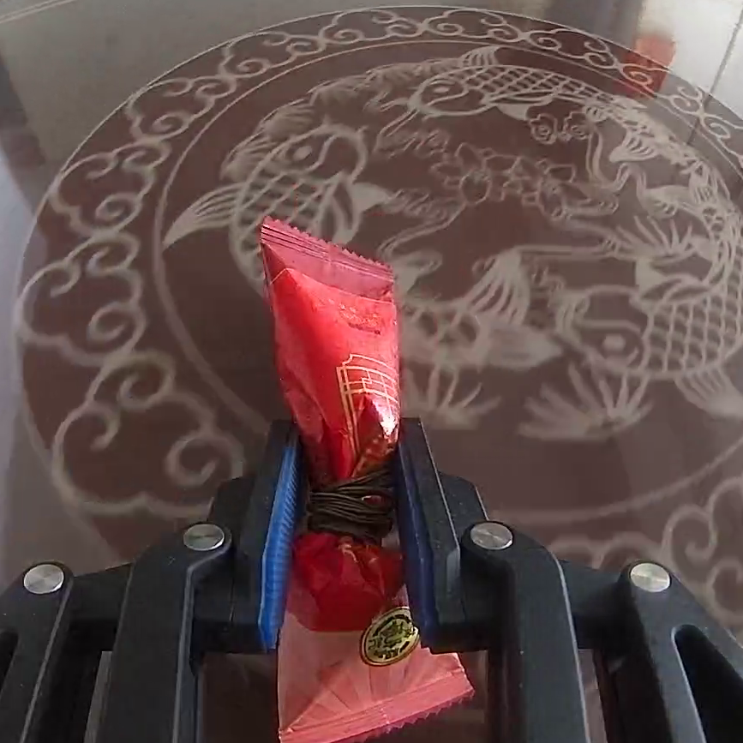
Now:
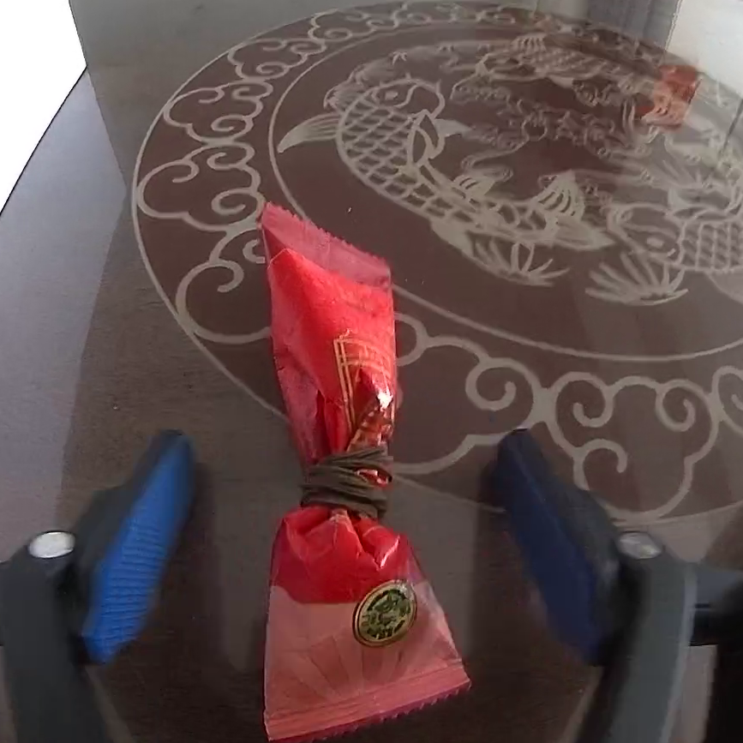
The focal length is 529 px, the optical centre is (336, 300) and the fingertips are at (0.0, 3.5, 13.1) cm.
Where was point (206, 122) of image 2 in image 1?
[92, 205]
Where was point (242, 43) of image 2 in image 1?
[145, 87]
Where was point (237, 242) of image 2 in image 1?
[112, 381]
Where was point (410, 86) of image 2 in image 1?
[326, 137]
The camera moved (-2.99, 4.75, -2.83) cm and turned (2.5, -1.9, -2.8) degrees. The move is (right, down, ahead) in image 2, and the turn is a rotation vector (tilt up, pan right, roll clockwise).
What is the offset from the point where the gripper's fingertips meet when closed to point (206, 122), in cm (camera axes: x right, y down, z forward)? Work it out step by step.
In image 1: (92, 205)
Lens distortion: significant, but it mostly cancels in the depth
Without the rotation = (92, 205) rotated by (-2.5, 1.9, 2.8) degrees = (119, 219)
Shift in y = 219 − 122 = 97 px
Pixels from centre = 219 − 300 = -81 px
Depth = (focal length × move down − pixels from centre × move ahead) ÷ shift = (529 × 4.75 − (-81) × (-2.83)) ÷ 97 = (2512.75 − 229.23) ÷ 97 = 2283.52 ÷ 97 = 23.5 cm
Right of the camera ≈ -6.2 cm
Down from the camera ≈ -8.4 cm
From the fingertips = (right, down, depth) − fingertips = (-6.2, -8.4, 23.5) − (0.0, 3.5, 13.1) = (-6.2, -11.9, 10.4) cm
Between the fingers? no
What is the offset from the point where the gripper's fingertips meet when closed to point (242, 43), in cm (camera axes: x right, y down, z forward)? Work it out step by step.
In image 1: (145, 87)
Lens distortion: too large to triangulate
Depth ≈ 28.3 cm
Right of the camera ≈ -5.6 cm
Down from the camera ≈ -15.2 cm
From the fingertips = (right, down, depth) − fingertips = (-5.6, -15.2, 28.3) − (0.0, 3.5, 13.1) = (-5.6, -18.7, 15.2) cm
Between the fingers? no
